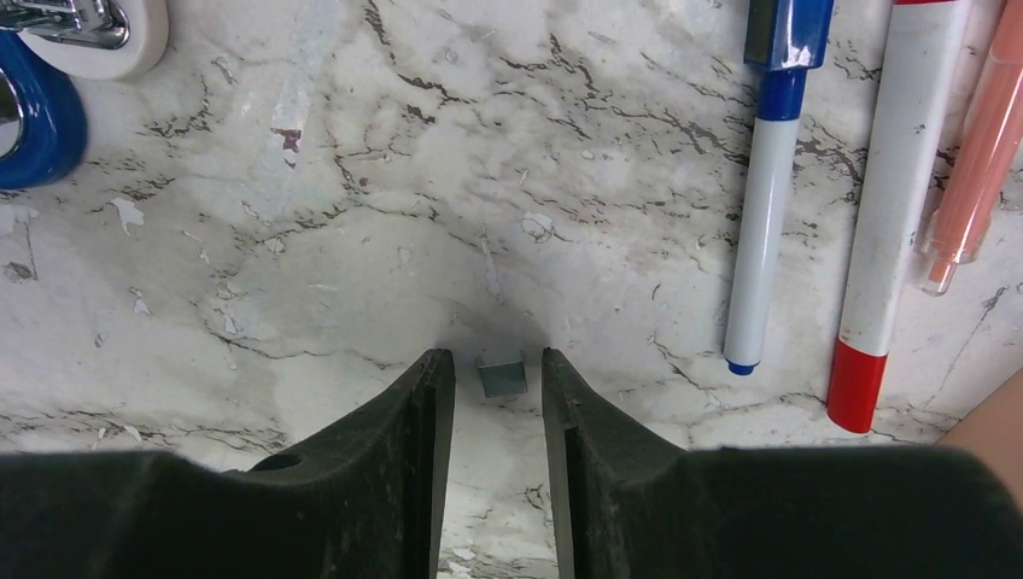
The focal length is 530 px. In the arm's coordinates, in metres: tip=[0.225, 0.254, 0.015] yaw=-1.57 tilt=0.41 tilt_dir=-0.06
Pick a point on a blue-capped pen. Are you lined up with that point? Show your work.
Blue-capped pen: at (787, 29)
Spot straight below the gripper: (496, 353)
Offset right in the image ≈ 0.059 m
Offset up in the image ≈ 0.084 m
Image right, in the arm's axes = (cos(yaw), sin(yaw)) = (cos(-1.57), sin(-1.57)) = (0.001, -1.000)
Image up, in the arm's axes = (-sin(yaw), cos(yaw)) = (1.000, 0.001)
Move = offset right * image right + offset up * image up = 0.059 * (0.001, -1.000) + 0.084 * (1.000, 0.001) = (0.084, -0.059) m
New position = tip + move = (0.225, 0.254) + (0.084, -0.059) = (0.309, 0.195) m
Distance to move = sqrt(0.084^2 + (-0.059)^2) = 0.103 m
Lined up (within 0.02 m)? 0.103 >= 0.02, so no
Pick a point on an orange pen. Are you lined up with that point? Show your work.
Orange pen: at (960, 222)
Spot straight below the gripper: (496, 353)
Offset right in the image ≈ 0.114 m
Offset up in the image ≈ 0.042 m
Image right, in the arm's axes = (cos(yaw), sin(yaw)) = (cos(-1.57), sin(-1.57)) = (0.001, -1.000)
Image up, in the arm's axes = (-sin(yaw), cos(yaw)) = (1.000, 0.001)
Move = offset right * image right + offset up * image up = 0.114 * (0.001, -1.000) + 0.042 * (1.000, 0.001) = (0.042, -0.114) m
New position = tip + move = (0.225, 0.254) + (0.042, -0.114) = (0.267, 0.140) m
Distance to move = sqrt(0.042^2 + (-0.114)^2) = 0.121 m
Lined up (within 0.02 m)? 0.121 >= 0.02, so no
